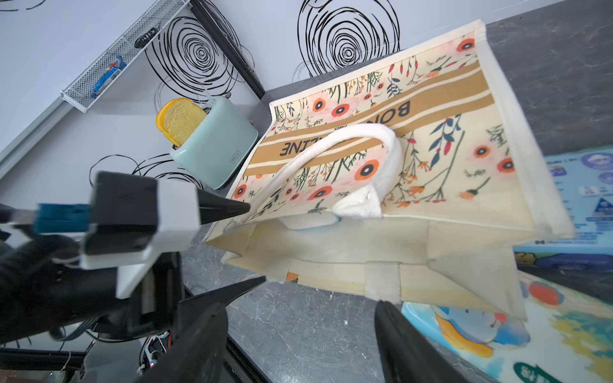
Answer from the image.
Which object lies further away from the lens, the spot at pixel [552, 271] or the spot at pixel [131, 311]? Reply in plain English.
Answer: Of the spot at pixel [552, 271] and the spot at pixel [131, 311], the more distant from the viewpoint is the spot at pixel [552, 271].
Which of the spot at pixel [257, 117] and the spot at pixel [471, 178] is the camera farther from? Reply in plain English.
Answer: In this photo, of the spot at pixel [257, 117] and the spot at pixel [471, 178], the more distant one is the spot at pixel [257, 117].
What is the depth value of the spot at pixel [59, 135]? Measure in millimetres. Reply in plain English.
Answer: The scene depth at the spot at pixel [59, 135] is 545 millimetres.
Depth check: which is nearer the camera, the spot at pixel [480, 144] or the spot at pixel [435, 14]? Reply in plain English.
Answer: Depth-wise, of the spot at pixel [480, 144] and the spot at pixel [435, 14], the nearer is the spot at pixel [480, 144].
